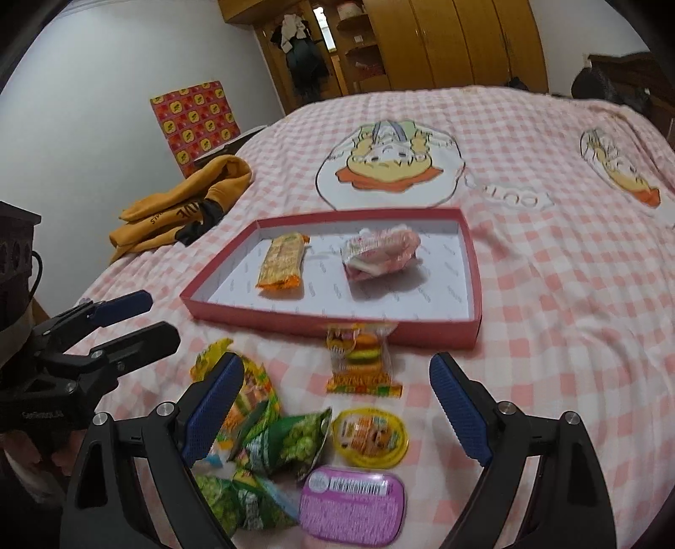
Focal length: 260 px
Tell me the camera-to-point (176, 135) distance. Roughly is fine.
151 cm
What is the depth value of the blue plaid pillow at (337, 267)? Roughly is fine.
not in this picture
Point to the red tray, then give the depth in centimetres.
(474, 270), 19 cm
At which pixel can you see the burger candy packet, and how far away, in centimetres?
(363, 359), 16 cm
